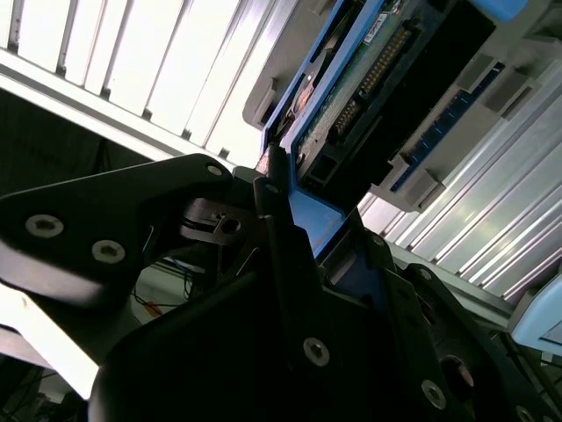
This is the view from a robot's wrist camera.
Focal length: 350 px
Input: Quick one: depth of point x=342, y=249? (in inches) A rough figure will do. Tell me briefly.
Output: Point x=342, y=249 lies at roughly 5 in from the camera.
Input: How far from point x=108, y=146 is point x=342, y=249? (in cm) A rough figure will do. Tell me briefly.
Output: In the real scene, point x=342, y=249 and point x=108, y=146 are separated by 125 cm, point to point.
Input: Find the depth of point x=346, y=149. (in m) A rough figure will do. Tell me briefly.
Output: The estimated depth of point x=346, y=149 from the camera is 0.12 m.
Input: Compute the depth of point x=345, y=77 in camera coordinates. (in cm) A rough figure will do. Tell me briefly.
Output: In camera coordinates, point x=345, y=77 has a depth of 13 cm.
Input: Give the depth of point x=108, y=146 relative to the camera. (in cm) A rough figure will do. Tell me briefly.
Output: Relative to the camera, point x=108, y=146 sits at a depth of 119 cm.
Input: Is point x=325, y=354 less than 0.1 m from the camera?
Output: yes
